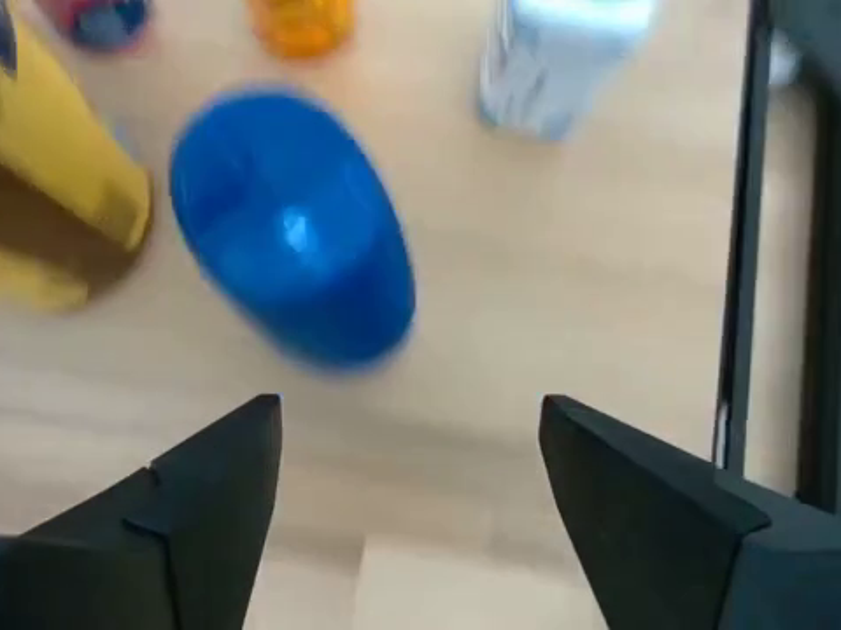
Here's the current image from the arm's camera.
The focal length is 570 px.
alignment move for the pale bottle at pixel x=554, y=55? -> 4cm right and 7cm up.
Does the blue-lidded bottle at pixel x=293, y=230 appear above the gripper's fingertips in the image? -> Yes.
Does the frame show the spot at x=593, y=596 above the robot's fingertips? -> No.
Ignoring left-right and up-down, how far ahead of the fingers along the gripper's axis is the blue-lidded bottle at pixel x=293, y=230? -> 1cm.
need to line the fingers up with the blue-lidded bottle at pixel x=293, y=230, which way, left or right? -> Left.
